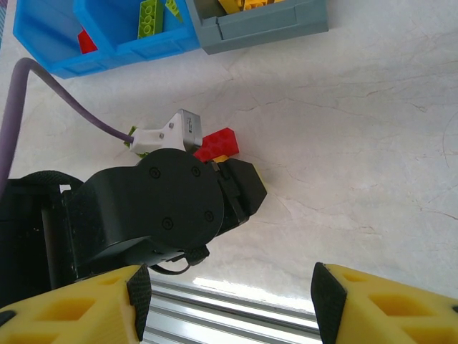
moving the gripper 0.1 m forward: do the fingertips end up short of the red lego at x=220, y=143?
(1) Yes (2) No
(1)

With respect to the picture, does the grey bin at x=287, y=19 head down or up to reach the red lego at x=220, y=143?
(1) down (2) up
(1)

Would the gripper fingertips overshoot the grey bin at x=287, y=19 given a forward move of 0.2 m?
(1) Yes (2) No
(2)

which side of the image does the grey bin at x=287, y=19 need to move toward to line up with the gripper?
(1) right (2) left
(2)

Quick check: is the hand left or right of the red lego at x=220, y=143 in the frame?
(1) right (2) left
(1)

